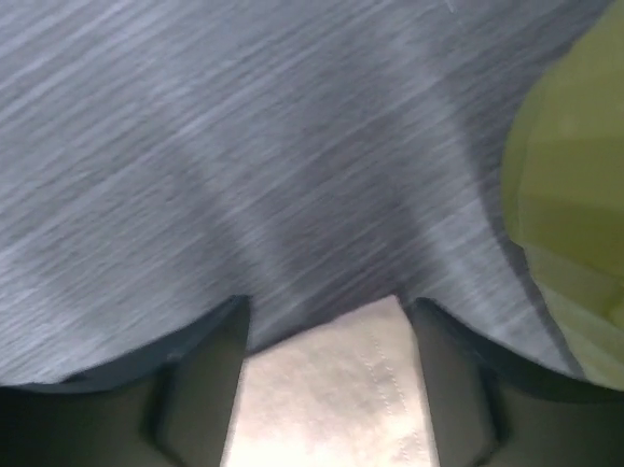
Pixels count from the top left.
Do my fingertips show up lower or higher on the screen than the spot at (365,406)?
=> higher
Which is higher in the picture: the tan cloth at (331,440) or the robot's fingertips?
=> the robot's fingertips
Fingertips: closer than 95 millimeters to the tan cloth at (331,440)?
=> yes
